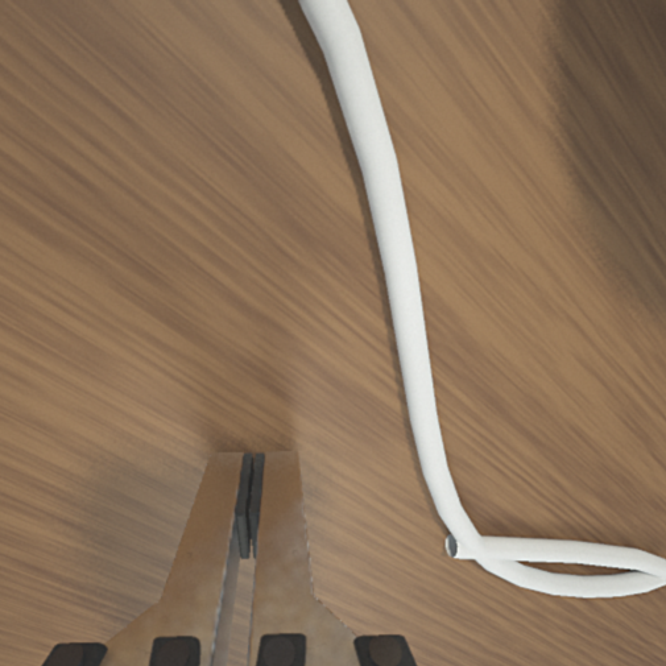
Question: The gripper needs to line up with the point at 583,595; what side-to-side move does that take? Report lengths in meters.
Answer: 0.109 to the right

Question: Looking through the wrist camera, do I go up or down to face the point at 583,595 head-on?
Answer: down

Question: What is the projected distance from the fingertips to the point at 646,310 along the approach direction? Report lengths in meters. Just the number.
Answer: 0.017

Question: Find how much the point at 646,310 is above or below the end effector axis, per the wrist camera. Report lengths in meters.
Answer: 0.038 up

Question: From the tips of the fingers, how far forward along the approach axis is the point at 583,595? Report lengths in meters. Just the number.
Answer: 0.006

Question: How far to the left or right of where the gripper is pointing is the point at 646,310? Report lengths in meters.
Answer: 0.100 to the right

